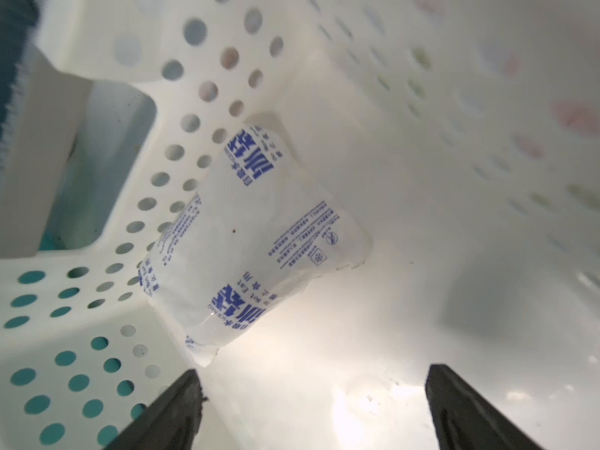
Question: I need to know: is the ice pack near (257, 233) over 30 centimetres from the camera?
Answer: Nope

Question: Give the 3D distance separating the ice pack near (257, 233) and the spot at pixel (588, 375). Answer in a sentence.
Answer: The straight-line distance between the ice pack near (257, 233) and the spot at pixel (588, 375) is 13.9 centimetres.

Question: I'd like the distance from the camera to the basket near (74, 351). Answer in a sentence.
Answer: Seen from the camera, the basket near (74, 351) lies at a depth of 13.9 centimetres.

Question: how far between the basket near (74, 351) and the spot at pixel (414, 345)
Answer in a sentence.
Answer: The real-world distance between the basket near (74, 351) and the spot at pixel (414, 345) is approximately 17.7 centimetres.

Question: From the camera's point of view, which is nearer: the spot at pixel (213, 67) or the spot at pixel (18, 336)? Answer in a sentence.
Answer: For the spot at pixel (213, 67) versus the spot at pixel (18, 336), closer to the camera is the spot at pixel (213, 67).

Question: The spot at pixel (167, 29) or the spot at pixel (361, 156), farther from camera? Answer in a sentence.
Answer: Of the pair the spot at pixel (167, 29) and the spot at pixel (361, 156), the one farther out is the spot at pixel (361, 156).

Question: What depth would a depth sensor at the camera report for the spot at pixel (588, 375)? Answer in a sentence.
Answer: The spot at pixel (588, 375) sits 9.0 centimetres from the camera.

